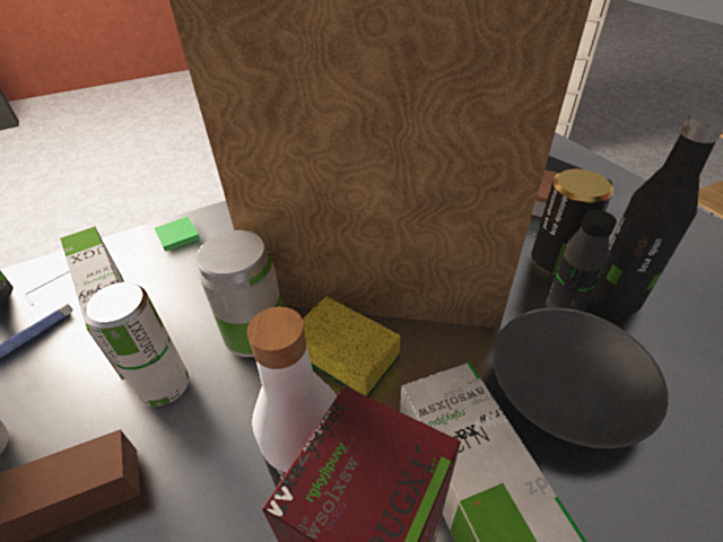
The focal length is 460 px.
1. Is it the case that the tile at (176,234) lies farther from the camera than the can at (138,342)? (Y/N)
Y
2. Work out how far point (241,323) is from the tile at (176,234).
Approx. 0.265 m
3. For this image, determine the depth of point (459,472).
Approx. 0.352 m
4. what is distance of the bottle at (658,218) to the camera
Approx. 0.453 m
